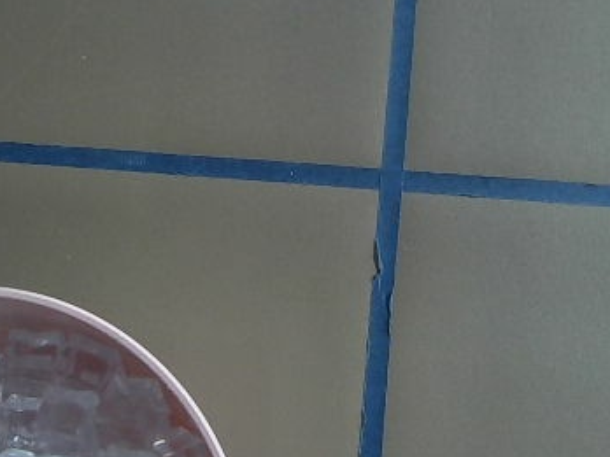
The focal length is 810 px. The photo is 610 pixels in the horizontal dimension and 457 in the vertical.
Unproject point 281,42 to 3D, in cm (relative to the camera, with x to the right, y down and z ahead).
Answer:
(-1.1, -8.9, 38.9)

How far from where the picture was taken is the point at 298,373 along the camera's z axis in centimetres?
37.6

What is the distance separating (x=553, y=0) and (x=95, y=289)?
0.255 m

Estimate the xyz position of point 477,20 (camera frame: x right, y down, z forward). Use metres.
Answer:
(0.081, -0.098, 0.389)

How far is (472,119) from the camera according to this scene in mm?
385

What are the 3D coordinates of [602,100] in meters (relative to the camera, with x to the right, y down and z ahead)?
(0.136, -0.059, 0.386)

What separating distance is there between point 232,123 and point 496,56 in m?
0.128

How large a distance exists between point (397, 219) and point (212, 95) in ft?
0.347

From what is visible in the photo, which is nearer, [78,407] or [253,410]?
[78,407]

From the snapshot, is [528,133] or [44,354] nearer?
[44,354]

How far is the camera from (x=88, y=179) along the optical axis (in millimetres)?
385

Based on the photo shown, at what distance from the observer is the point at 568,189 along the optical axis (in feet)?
1.255

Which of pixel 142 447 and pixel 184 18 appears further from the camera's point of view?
pixel 184 18

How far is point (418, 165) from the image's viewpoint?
15.12 inches

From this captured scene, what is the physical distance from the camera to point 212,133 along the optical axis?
0.386 m

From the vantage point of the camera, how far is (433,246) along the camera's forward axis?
0.381 m

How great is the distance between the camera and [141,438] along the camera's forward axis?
321 millimetres

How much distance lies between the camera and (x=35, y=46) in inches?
15.37

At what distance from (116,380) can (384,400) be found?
12.4 centimetres

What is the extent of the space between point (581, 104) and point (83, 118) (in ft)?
0.770

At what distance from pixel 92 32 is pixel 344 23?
12.3 centimetres
